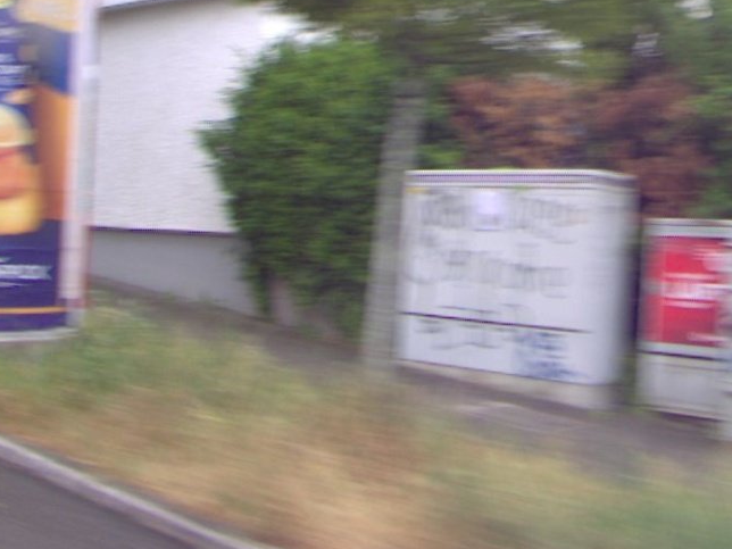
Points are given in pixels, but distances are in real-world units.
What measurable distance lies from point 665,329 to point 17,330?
180 inches

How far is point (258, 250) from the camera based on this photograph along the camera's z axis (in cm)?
1179

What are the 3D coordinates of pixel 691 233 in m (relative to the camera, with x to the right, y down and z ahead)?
(2.39, -0.29, 7.99)

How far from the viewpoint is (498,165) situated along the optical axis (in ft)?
32.7

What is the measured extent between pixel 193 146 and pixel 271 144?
1.83 metres

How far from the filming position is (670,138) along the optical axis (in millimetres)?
9597

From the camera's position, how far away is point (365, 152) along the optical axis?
10787 mm

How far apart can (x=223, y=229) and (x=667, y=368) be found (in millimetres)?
6031

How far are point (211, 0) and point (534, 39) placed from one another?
8.33m

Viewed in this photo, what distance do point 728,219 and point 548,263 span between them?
4.77ft

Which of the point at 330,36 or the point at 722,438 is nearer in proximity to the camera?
the point at 330,36

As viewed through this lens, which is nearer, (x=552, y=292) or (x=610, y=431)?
(x=610, y=431)

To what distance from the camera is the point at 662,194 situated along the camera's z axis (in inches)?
335

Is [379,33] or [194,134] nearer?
[379,33]

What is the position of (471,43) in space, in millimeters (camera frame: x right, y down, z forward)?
(495, -1034, 5219)

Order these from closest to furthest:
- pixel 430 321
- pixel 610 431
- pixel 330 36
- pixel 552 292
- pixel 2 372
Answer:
pixel 330 36 < pixel 2 372 < pixel 610 431 < pixel 552 292 < pixel 430 321

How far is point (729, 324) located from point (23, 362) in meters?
4.82

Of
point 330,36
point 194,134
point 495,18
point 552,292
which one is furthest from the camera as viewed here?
point 194,134

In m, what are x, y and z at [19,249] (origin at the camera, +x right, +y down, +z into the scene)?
(-2.33, -0.17, 8.43)

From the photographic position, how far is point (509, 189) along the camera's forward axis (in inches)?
355

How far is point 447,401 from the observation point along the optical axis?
8.40 meters

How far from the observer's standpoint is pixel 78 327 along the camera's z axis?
879 cm

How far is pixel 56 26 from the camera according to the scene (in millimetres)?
8495
